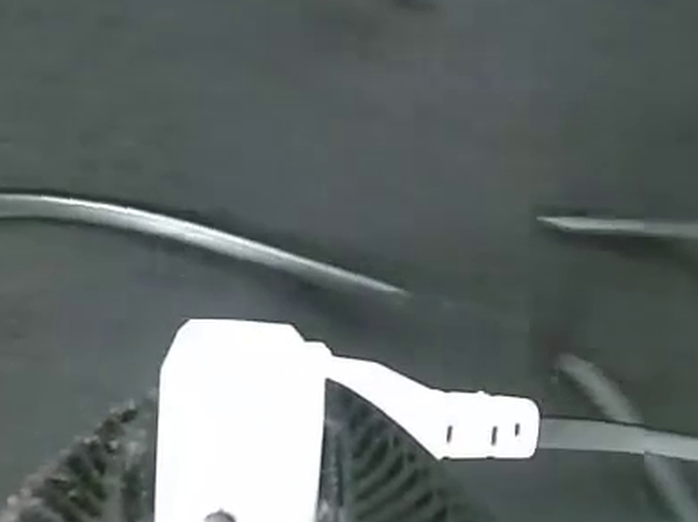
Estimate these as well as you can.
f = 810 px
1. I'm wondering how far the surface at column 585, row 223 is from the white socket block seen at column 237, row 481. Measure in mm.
~111 mm
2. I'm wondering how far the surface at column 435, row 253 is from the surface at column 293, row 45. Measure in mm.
~54 mm
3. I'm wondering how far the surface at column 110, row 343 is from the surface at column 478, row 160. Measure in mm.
~88 mm
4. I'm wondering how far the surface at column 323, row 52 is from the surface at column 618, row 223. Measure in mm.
~79 mm
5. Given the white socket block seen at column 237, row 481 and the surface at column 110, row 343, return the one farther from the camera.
the surface at column 110, row 343
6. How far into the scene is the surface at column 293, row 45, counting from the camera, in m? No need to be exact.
~0.17 m
